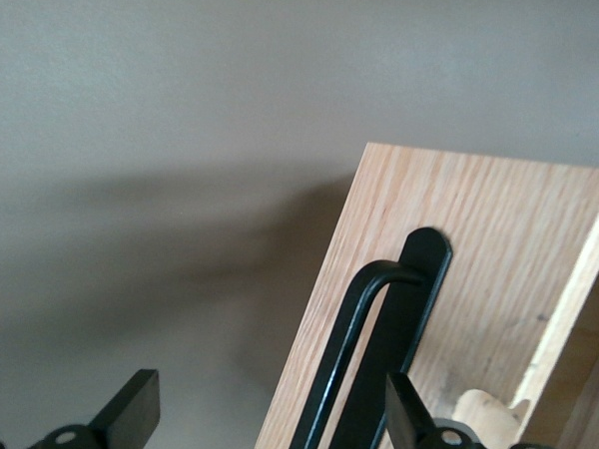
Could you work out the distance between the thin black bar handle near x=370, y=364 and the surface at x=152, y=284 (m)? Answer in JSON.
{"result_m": 0.267}
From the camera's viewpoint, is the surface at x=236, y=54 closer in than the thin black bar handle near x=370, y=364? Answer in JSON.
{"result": false}
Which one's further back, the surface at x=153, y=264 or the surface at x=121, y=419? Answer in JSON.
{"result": "surface at x=153, y=264"}
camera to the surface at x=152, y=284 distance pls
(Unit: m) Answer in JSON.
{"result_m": 0.388}
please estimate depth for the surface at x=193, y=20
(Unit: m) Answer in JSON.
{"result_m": 0.340}
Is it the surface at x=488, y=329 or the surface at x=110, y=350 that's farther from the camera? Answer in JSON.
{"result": "surface at x=110, y=350"}
